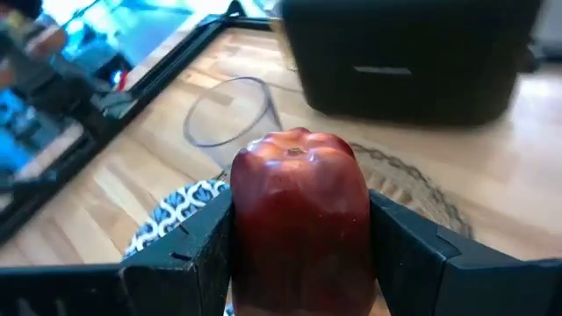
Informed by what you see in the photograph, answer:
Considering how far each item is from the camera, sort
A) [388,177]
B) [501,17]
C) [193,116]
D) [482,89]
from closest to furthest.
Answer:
[501,17] < [482,89] < [388,177] < [193,116]

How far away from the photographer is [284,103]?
0.472 metres

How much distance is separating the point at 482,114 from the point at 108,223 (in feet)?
1.754

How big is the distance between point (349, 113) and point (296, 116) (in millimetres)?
89

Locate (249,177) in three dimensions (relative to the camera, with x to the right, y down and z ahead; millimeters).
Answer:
(-9, 7, 85)

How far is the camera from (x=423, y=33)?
0.829 feet

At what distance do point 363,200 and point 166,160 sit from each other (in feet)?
1.523

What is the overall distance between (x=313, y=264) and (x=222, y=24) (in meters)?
0.745

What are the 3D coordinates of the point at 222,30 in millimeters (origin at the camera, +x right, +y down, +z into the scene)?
(-141, -314, 713)

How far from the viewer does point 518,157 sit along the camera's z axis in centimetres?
29.7

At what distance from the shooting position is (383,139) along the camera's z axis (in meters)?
0.367

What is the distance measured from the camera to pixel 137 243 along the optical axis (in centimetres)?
34.7

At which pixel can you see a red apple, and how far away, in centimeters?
(302, 219), 7.8 centimeters

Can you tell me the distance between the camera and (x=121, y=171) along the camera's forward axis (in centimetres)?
52.0

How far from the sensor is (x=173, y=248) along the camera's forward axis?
6.3 centimetres

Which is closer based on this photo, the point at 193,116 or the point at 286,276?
the point at 286,276

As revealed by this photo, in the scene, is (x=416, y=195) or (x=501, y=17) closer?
(x=501, y=17)

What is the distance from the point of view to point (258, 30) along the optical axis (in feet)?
2.119
